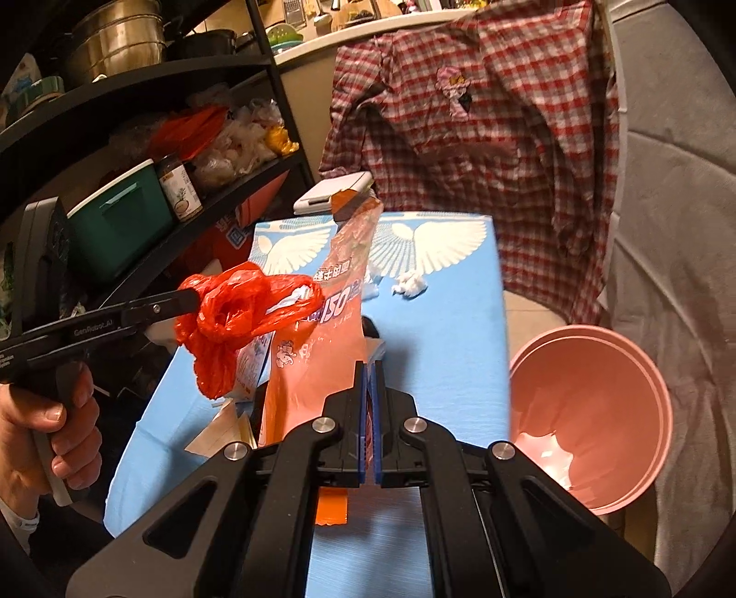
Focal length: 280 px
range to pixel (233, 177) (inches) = 26
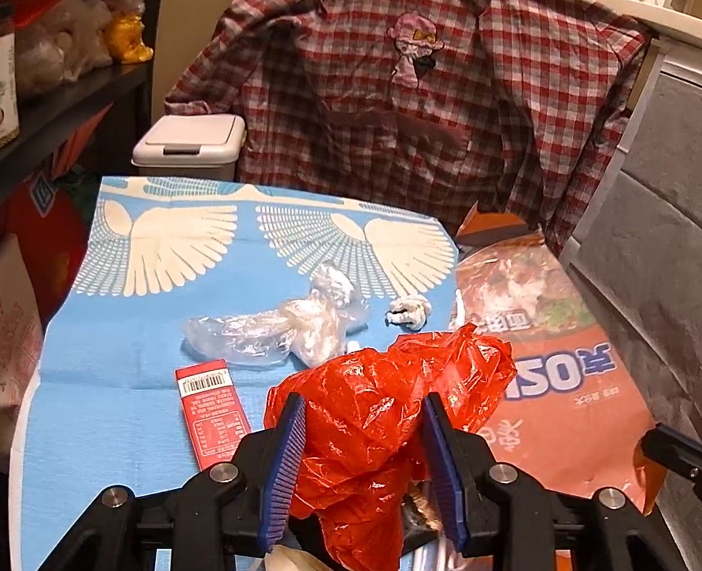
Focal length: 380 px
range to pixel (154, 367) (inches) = 11
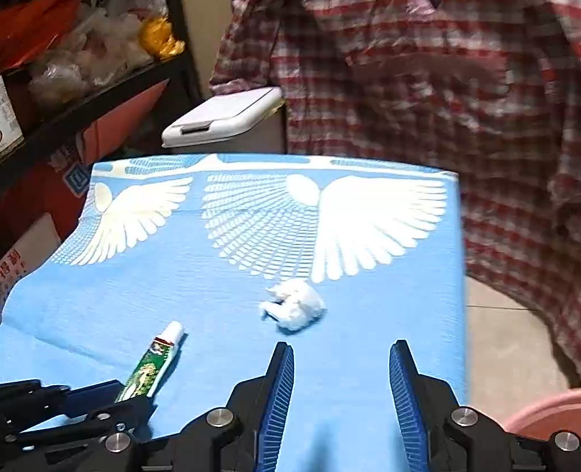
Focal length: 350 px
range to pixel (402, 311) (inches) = 9
